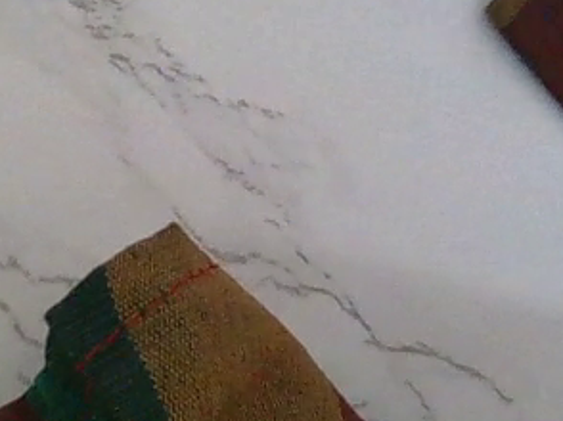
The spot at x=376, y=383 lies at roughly 156 millimetres from the camera.
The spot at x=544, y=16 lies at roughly 185 millimetres from the camera.
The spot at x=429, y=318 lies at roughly 164 millimetres from the camera.
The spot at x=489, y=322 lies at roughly 170 millimetres from the camera.
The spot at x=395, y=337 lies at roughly 159 millimetres from the camera.
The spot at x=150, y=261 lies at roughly 105 millimetres from the camera.
